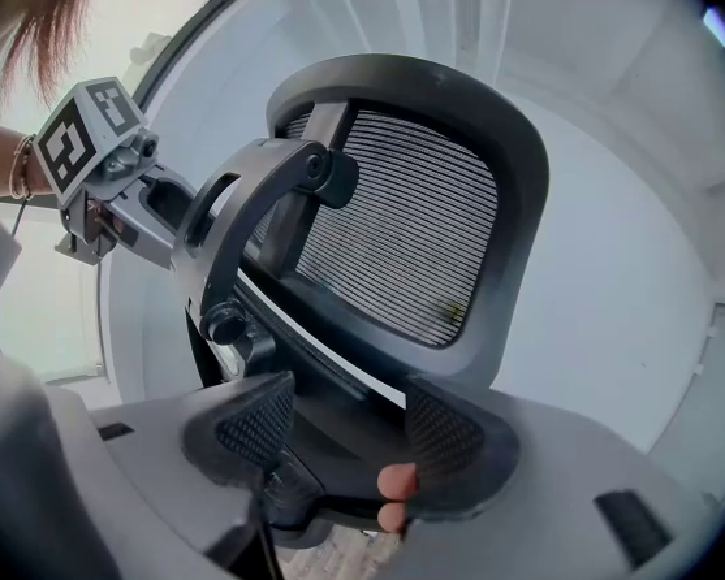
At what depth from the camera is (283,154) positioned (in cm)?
8.7

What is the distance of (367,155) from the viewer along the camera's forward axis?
0.113 metres

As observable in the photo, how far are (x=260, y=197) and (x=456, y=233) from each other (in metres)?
0.109

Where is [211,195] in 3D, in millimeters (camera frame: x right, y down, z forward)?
(-95, -60, 96)

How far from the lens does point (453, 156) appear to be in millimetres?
102

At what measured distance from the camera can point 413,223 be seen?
11.2cm

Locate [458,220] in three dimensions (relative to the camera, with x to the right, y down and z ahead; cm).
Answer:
(5.8, -4.1, 10.8)

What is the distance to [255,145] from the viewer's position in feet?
0.312

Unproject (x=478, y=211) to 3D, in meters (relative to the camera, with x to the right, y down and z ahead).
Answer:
(0.070, -0.046, 0.105)

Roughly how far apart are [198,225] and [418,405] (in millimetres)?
161

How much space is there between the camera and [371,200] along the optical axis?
0.379 ft

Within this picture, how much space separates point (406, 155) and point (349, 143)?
0.040 meters

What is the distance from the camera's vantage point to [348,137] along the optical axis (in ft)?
0.371

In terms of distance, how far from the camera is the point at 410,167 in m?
0.108

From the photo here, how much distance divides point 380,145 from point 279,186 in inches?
2.84

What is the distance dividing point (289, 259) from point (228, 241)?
4.4 centimetres

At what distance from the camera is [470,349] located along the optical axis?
0.108 metres

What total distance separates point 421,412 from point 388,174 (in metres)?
0.131
